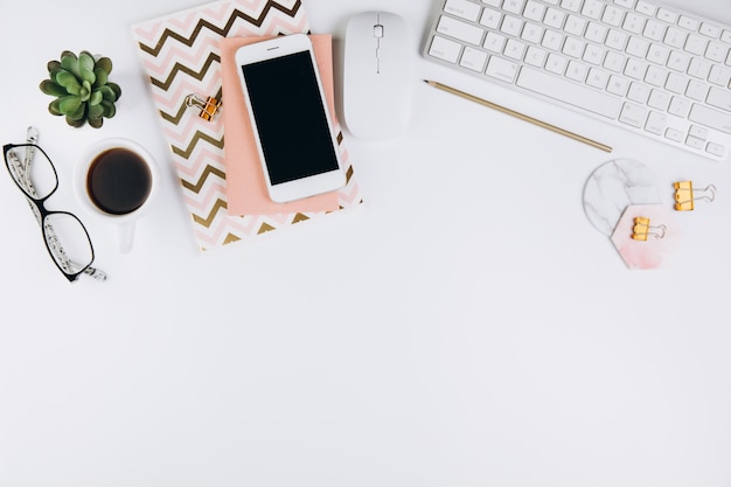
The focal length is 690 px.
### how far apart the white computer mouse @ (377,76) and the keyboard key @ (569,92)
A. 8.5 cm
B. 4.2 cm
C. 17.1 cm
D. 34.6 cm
C

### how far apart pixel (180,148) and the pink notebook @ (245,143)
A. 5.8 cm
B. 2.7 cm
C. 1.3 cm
A

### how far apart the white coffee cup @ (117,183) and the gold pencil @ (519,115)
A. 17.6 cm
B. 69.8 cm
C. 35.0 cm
C

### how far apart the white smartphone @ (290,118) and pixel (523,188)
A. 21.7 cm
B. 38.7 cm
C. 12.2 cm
A

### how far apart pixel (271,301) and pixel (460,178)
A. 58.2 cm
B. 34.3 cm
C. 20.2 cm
C

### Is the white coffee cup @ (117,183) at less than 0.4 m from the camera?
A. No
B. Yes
A

